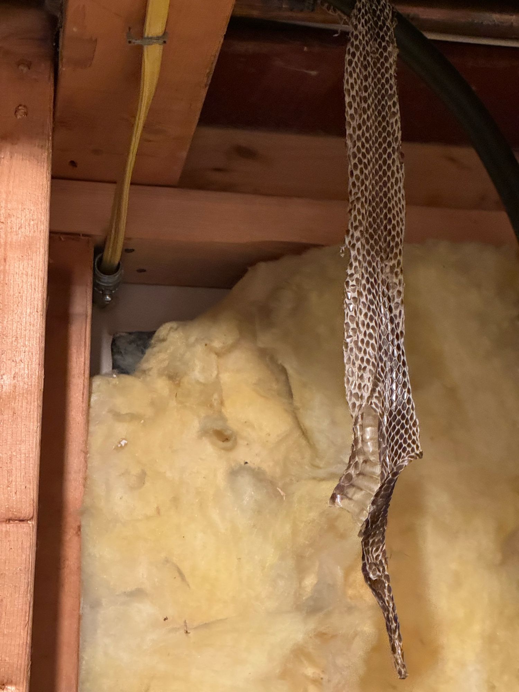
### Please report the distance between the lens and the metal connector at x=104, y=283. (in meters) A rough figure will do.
~0.70 m

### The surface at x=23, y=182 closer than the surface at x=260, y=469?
yes

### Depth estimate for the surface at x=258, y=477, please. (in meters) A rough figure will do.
~0.67 m

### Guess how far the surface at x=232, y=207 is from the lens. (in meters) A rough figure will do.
~0.70 m

